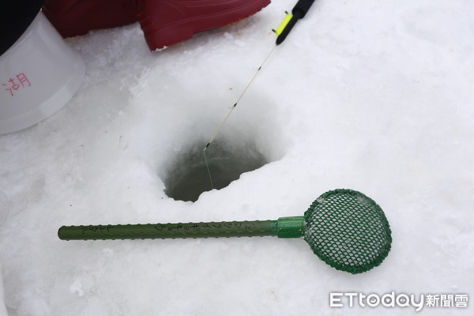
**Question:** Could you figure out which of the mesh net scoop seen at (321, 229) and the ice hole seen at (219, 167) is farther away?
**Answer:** the ice hole

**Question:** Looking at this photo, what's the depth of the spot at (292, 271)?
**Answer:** 81.1cm

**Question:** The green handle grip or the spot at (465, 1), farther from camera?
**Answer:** the spot at (465, 1)

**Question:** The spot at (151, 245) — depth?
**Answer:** 86.1cm

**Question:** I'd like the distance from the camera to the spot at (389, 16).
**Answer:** 109.7cm

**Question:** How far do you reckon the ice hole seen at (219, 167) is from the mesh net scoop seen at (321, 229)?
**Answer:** 35.5cm

